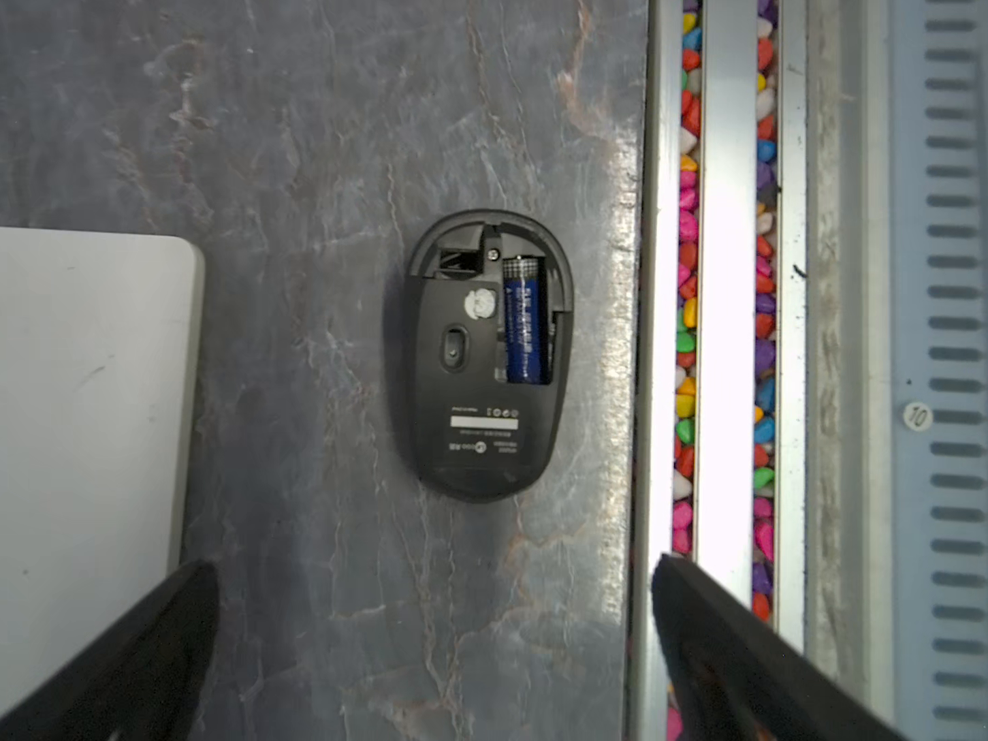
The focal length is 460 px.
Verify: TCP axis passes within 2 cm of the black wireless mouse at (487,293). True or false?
false

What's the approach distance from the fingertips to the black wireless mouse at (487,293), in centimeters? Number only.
8.6

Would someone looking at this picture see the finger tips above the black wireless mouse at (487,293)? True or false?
false

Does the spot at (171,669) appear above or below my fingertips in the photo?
below

